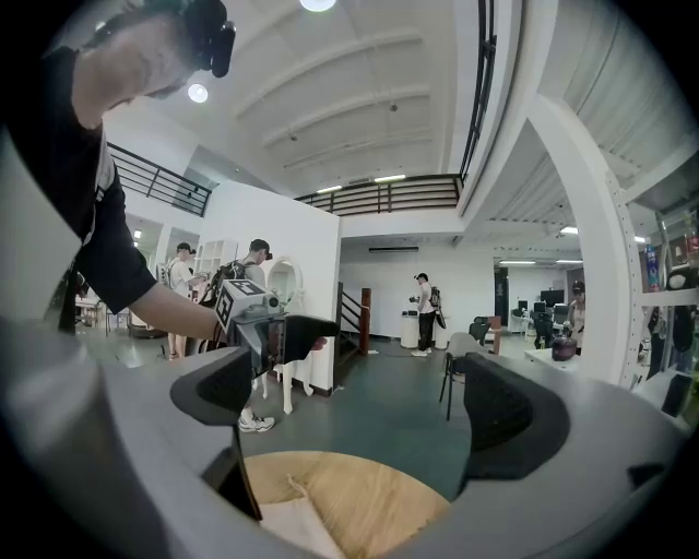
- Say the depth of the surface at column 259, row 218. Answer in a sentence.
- The camera is separated from the surface at column 259, row 218 by 227.8 centimetres.
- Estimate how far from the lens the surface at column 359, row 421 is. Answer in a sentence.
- Measured from the camera, the surface at column 359, row 421 is 119.5 centimetres away.
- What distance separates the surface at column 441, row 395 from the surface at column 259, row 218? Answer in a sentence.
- The 3D distance between the surface at column 441, row 395 and the surface at column 259, row 218 comes to 334.0 centimetres.
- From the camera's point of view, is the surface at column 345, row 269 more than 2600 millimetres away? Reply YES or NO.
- YES
